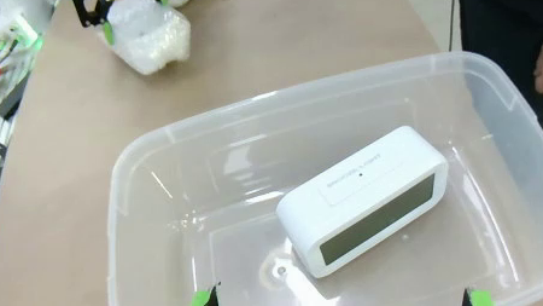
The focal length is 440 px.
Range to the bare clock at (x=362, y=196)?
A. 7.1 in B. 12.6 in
B. 12.6 in
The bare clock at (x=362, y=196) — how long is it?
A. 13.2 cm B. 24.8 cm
A. 13.2 cm
